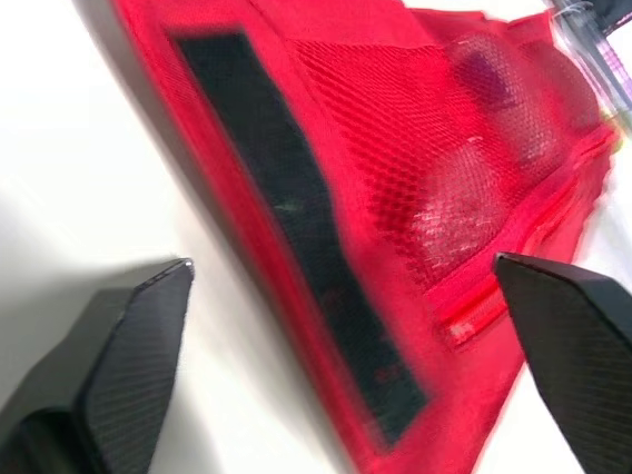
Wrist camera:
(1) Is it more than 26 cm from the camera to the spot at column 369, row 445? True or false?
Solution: False
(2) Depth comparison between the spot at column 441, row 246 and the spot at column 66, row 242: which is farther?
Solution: spot at column 441, row 246
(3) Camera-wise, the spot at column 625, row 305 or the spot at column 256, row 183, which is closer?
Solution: spot at column 625, row 305
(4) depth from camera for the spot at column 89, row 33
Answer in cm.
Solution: 10.7
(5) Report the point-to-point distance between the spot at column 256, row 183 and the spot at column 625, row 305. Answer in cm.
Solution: 7.6
